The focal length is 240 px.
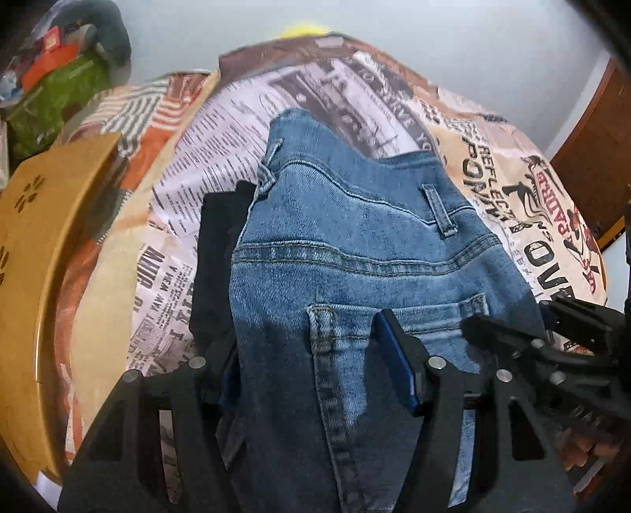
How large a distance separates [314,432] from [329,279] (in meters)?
0.060

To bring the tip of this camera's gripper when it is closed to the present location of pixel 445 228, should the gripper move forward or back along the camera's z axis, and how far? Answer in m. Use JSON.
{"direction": "forward", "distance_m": 0.021}

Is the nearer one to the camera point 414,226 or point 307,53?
point 414,226

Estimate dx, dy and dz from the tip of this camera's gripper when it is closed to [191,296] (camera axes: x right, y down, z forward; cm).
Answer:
(-7.9, -0.8, 0.7)

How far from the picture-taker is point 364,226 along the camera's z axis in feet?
0.402

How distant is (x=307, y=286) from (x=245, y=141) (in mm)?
162

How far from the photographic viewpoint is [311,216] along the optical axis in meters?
0.104

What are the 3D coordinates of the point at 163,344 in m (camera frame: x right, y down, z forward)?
(-0.090, 0.053, 0.115)

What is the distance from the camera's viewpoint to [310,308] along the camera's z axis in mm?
89

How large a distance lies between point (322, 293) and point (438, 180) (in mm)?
144

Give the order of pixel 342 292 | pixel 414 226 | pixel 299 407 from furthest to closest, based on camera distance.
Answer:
pixel 414 226, pixel 342 292, pixel 299 407

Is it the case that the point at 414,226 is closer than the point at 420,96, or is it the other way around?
the point at 414,226

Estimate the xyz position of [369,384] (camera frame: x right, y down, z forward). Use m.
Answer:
(0.021, 0.053, 0.087)

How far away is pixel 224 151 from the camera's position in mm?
184

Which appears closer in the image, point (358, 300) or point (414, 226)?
point (358, 300)

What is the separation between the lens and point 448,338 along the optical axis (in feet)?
0.387

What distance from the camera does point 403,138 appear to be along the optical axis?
0.806 ft

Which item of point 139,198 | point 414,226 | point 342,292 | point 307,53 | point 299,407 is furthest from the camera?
point 307,53

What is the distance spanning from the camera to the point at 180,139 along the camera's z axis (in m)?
0.202

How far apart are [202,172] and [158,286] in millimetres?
95

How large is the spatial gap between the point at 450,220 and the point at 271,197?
12.7cm

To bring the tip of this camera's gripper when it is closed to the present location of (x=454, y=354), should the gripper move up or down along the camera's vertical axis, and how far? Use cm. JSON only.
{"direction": "down", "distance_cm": 2.2}

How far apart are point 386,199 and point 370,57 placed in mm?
285

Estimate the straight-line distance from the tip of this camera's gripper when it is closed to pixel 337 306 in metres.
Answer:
0.039

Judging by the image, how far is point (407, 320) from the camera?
0.113m

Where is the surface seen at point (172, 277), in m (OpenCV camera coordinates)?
(-0.095, 0.015, 0.139)

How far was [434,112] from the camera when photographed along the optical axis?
25.4 cm
